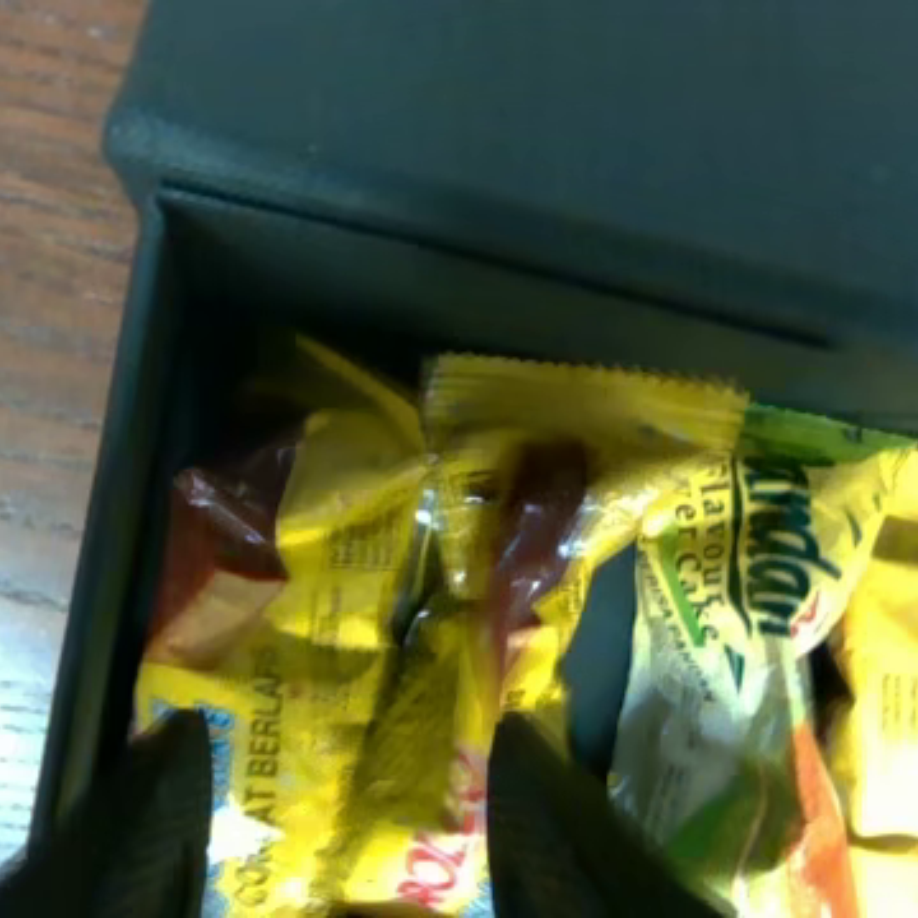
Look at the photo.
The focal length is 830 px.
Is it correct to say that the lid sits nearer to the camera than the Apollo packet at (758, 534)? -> Yes
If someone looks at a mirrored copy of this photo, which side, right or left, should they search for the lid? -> Left
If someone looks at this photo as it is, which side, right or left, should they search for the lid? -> Right
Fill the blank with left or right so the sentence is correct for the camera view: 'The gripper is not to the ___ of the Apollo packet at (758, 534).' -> Right
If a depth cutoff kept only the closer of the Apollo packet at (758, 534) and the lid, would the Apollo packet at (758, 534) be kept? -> No
